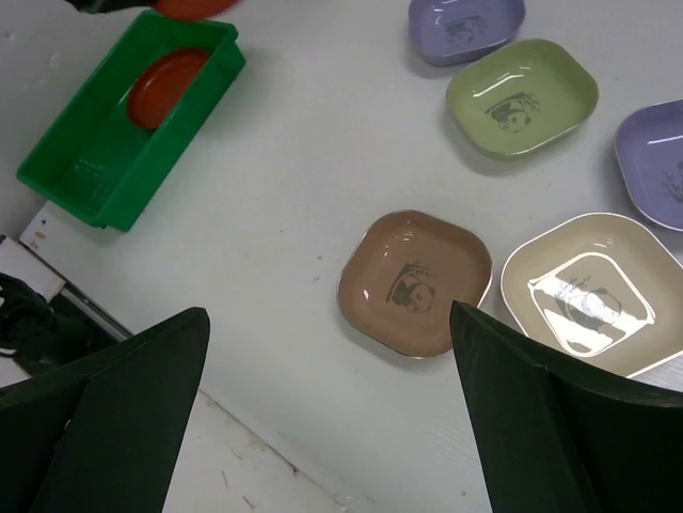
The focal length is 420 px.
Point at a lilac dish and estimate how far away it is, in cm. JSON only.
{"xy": [451, 32], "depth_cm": 57.3}
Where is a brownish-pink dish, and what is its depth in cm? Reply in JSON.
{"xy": [416, 262], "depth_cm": 46.4}
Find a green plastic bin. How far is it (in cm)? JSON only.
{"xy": [96, 165], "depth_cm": 71.3}
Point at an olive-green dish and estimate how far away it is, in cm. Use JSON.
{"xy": [523, 96], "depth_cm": 49.9}
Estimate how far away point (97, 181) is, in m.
0.697
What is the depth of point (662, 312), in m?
0.371
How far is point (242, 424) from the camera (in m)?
0.462
